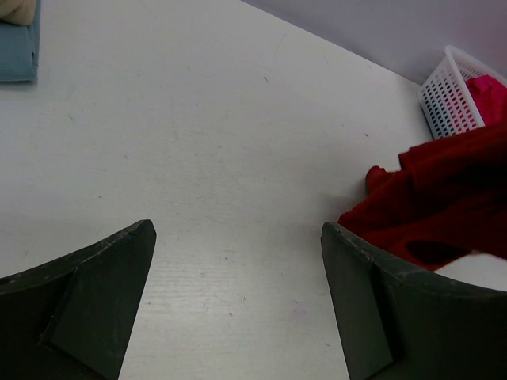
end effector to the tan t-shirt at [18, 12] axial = 9 inches
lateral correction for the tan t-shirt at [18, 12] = left
